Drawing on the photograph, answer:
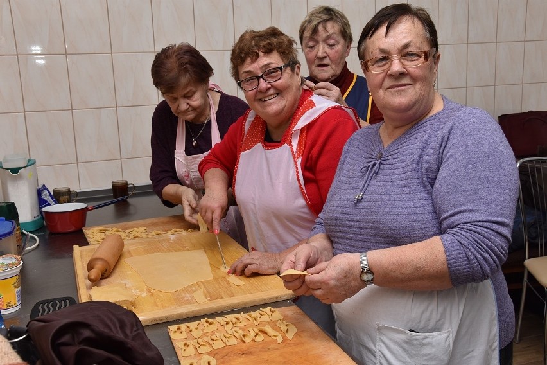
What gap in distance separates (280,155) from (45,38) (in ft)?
5.92

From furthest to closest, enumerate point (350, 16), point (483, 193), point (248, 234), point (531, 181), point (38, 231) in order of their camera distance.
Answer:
1. point (350, 16)
2. point (531, 181)
3. point (38, 231)
4. point (248, 234)
5. point (483, 193)

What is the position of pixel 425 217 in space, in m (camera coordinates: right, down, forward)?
(0.34, 0.08, 1.14)

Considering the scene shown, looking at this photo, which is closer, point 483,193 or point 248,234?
point 483,193

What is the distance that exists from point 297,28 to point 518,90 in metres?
1.74

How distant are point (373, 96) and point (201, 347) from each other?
2.42 ft

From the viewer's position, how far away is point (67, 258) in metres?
1.85

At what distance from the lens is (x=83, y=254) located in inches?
68.1

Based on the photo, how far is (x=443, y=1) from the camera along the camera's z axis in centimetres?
347

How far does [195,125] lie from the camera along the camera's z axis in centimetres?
225

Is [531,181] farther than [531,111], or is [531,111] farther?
[531,111]

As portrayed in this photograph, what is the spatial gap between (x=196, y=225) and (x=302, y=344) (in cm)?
108

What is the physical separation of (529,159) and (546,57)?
151 cm

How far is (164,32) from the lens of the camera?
2975 mm

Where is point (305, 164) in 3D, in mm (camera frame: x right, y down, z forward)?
(101, -57, 1602)

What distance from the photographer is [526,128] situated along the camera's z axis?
11.4 feet

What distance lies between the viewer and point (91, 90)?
2887mm

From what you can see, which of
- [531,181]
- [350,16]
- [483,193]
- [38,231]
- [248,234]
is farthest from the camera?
[350,16]

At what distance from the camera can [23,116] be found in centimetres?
279

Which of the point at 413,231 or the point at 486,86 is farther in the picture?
the point at 486,86

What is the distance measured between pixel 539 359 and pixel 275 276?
6.33 ft

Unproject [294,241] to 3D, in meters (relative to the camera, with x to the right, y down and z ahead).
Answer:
(0.07, 0.19, 1.69)

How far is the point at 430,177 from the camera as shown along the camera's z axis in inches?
45.6
